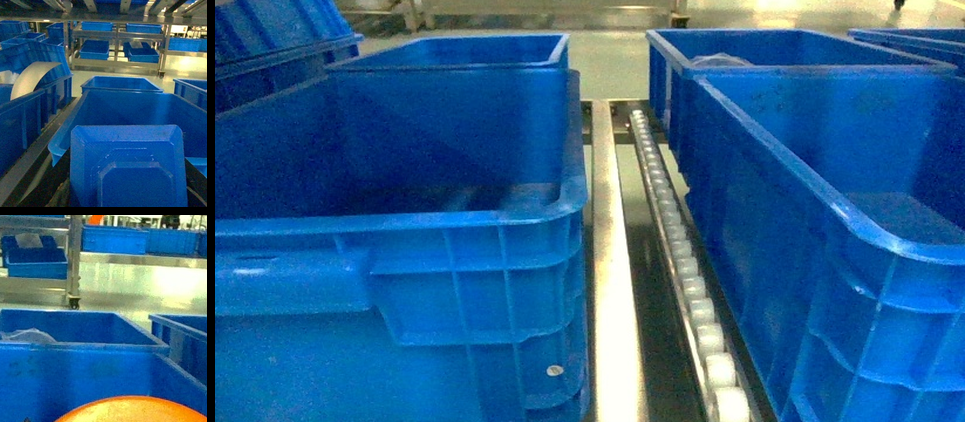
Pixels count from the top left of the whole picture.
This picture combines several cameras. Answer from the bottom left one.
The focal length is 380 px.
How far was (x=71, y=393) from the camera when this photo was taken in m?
0.63

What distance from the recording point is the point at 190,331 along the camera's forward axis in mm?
836

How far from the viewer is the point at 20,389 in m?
0.61

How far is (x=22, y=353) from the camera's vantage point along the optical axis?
60.6cm

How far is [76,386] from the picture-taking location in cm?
62.8
